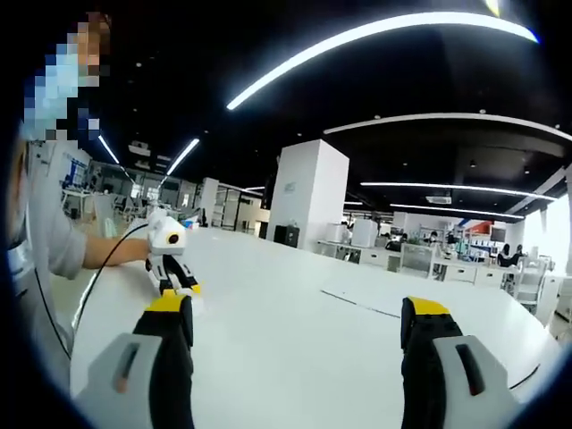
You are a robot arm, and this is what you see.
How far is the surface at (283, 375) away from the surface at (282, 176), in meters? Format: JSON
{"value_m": 3.85}
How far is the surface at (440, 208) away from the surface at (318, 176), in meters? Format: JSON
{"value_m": 4.69}
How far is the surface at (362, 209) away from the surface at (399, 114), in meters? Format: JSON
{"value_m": 3.66}
